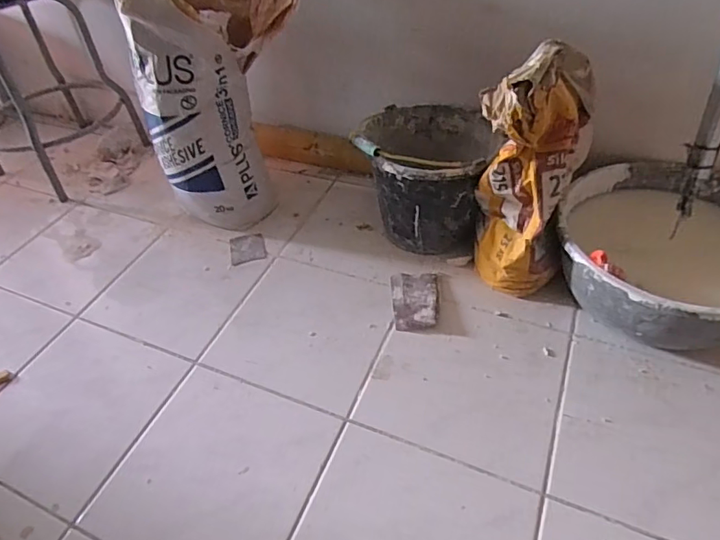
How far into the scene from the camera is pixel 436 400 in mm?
849

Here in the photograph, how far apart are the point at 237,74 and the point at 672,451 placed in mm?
1005

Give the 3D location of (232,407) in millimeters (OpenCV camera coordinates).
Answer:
(-214, 229, 847)

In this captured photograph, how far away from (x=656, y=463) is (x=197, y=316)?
813 millimetres

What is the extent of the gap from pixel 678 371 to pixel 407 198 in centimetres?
53.9

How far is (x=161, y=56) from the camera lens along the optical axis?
0.946 metres

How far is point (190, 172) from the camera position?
108.2 centimetres

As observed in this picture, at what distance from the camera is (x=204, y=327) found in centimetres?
98.3

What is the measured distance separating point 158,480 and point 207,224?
623mm

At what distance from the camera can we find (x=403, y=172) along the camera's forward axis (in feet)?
3.028

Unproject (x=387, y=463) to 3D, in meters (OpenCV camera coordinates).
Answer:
(0.040, 0.289, 0.770)

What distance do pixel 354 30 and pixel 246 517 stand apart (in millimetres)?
935

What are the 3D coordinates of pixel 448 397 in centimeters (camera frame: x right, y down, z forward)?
(14.4, 20.9, 85.2)

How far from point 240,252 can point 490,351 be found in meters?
0.578

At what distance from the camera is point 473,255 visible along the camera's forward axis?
41.64 inches

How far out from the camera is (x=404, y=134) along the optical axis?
1.123 m

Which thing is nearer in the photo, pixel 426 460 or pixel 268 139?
pixel 426 460

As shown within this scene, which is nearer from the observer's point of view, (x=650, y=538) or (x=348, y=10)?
(x=650, y=538)

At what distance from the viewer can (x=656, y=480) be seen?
742 mm

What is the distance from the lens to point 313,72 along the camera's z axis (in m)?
1.151

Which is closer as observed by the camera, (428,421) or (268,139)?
(428,421)

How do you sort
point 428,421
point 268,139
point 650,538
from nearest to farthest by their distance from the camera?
point 650,538 → point 428,421 → point 268,139

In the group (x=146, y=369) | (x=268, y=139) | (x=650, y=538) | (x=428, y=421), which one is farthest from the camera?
(x=268, y=139)
